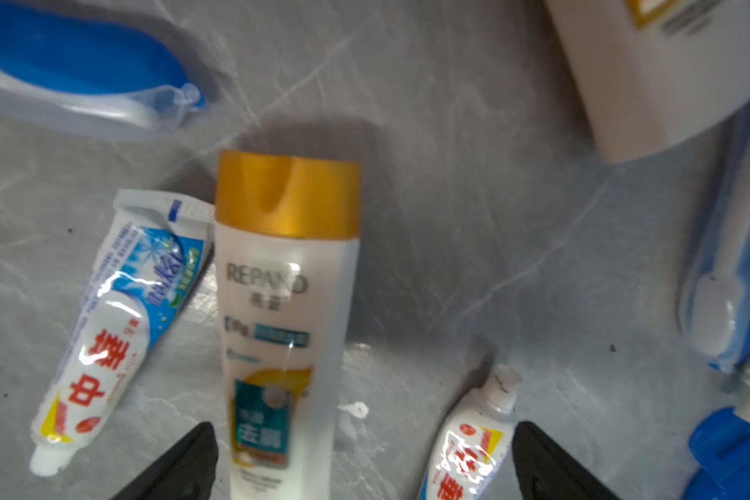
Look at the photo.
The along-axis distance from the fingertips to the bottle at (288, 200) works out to 1.0 cm.
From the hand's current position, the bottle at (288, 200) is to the left.
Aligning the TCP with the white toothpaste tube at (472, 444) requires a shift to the right.
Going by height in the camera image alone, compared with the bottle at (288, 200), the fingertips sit lower.
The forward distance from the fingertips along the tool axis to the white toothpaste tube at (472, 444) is 1.7 cm.
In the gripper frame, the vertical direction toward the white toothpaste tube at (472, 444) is down.
